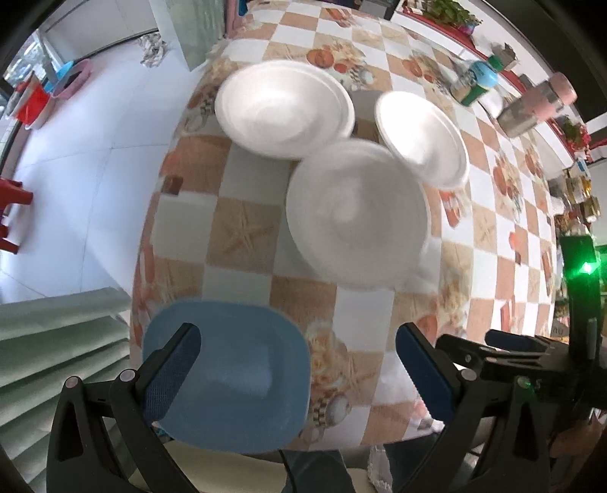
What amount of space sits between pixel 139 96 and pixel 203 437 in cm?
134.9

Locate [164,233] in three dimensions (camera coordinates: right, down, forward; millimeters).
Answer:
(-127, -24, 196)

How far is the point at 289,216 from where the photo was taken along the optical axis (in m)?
0.173

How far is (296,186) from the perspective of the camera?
0.174 meters

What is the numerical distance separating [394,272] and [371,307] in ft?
0.170

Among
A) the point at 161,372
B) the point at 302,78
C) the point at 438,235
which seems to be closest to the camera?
the point at 161,372

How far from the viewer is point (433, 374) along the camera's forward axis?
7.4cm

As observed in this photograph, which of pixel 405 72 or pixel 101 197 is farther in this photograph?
pixel 101 197

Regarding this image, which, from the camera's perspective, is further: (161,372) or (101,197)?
(101,197)

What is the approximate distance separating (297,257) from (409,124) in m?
0.222

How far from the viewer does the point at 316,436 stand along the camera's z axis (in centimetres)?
20.2

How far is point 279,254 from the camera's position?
21.4 cm

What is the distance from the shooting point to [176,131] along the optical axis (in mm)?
209

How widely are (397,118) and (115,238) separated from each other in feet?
3.154

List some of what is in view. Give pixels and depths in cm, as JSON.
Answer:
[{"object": "table", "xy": [243, 235], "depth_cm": 21.0}, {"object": "blue plate", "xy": [231, 380], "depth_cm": 18.7}]

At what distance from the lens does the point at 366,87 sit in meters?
0.244

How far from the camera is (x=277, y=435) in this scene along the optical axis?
170mm

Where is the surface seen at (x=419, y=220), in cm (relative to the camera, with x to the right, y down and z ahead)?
(11.1, -3.4, 19.3)
